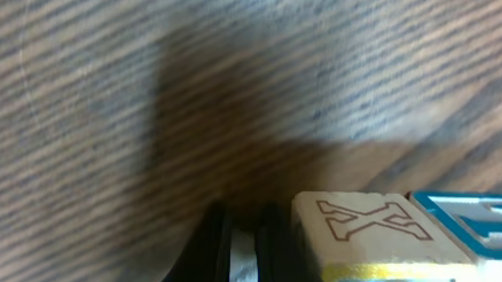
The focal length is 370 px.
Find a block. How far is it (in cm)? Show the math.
Location: (381, 250)
Opposite edges: (303, 243), (452, 243)
Size in pixels = 452 - 303 = 149 px
Real size ≈ 3.1 cm
Depth = focal length · real size / size in pixels = 370 · 3.1 / 149 = 7.7 cm
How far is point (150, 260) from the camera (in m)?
0.097
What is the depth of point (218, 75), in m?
0.090
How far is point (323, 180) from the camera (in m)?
0.095
